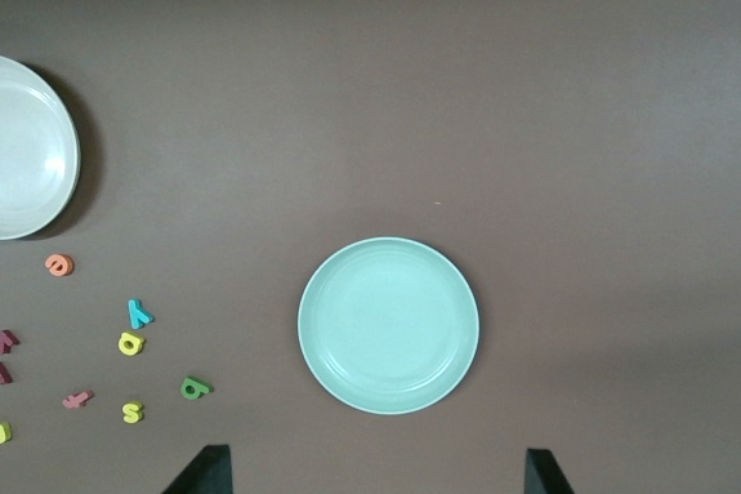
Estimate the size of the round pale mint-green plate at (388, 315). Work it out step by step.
Actual size: about 19.9 cm
Opposite edges: (298, 325), (478, 325)
Apparent size = 478 - 298 = 180 px
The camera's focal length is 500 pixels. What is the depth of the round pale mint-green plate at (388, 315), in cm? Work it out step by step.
Distance from the camera = focal length * actual size / apparent size = 500 * 19.9 / 180 = 55.3 cm
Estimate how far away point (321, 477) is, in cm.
60.4
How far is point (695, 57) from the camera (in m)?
0.512
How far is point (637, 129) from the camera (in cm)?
52.5
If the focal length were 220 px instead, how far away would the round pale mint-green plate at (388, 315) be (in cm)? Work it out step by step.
Distance from the camera = focal length * actual size / apparent size = 220 * 19.9 / 180 = 24.3 cm
